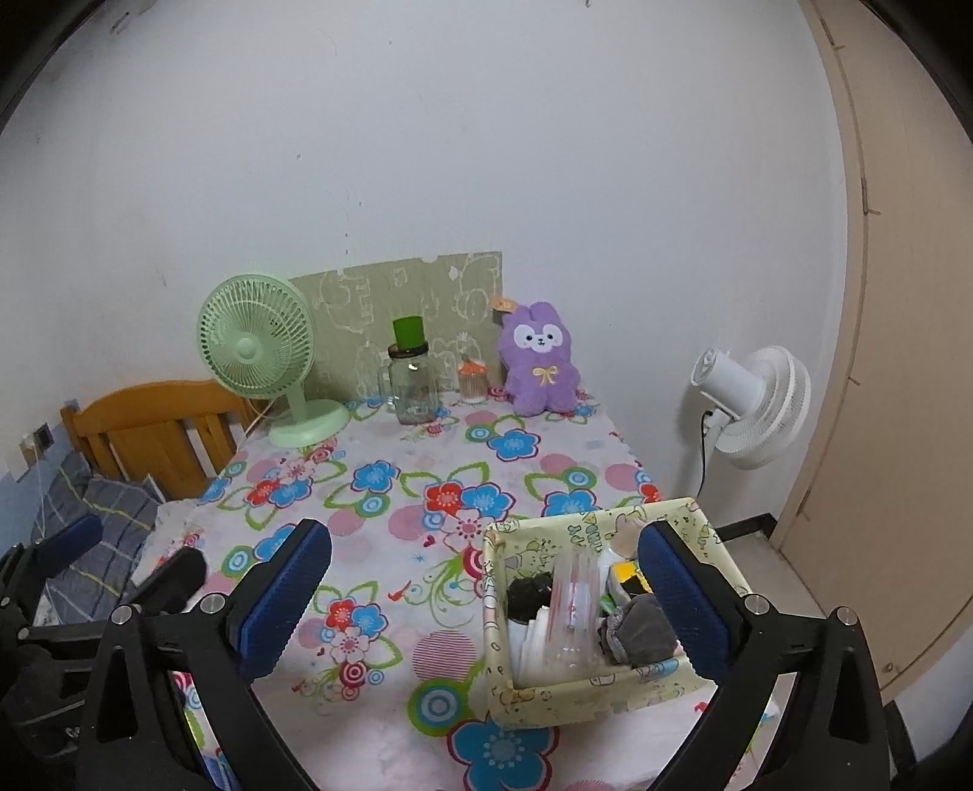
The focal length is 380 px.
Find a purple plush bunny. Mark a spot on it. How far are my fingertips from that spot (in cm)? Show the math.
Where the fingertips would meet: at (486, 520), depth ≈ 12.9 cm
Purple plush bunny: at (535, 341), depth ≈ 66.1 cm
Forward = object depth − fingertip depth = 66.1 − 12.9 = 53.2 cm
Right of the fingertips ≈ 9.2 cm
Down from the fingertips ≈ -17.2 cm
Distance = √(forward² + right² + down²) = √(53.2² + 9.2² + (-17.2)²) = 56.7 cm
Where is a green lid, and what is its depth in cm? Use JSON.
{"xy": [410, 333], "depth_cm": 60.4}
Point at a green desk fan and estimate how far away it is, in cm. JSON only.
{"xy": [255, 333], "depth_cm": 48.1}
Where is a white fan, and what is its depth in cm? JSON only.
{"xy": [761, 399], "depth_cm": 62.2}
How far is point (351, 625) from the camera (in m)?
0.312
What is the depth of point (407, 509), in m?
0.466
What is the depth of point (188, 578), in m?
0.101
